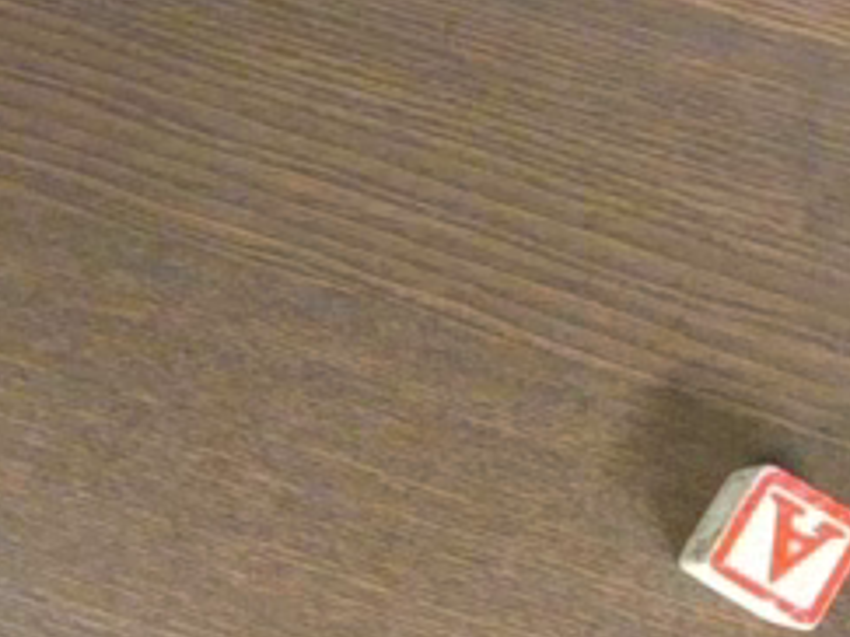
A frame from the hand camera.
the depth at the cube near x=774, y=544?
The camera's distance to the cube near x=774, y=544 comes out to 27.1 centimetres.
the cube near x=774, y=544 how wide
Width-wise, the cube near x=774, y=544 comes in at 3.5 centimetres.
